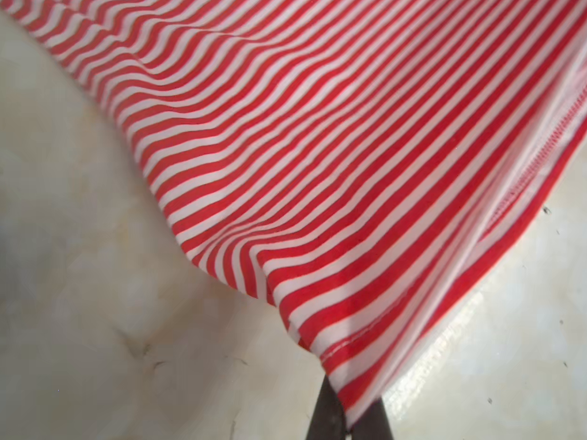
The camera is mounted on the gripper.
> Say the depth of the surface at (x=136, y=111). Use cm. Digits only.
17.4
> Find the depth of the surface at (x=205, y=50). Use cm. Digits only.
17.5
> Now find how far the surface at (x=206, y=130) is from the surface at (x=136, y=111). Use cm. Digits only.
3.6
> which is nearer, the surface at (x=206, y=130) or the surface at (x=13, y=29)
surface at (x=206, y=130)
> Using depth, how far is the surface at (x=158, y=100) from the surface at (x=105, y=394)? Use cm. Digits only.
14.0
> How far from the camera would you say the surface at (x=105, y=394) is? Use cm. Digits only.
17.6
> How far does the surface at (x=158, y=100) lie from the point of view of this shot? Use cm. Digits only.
17.4
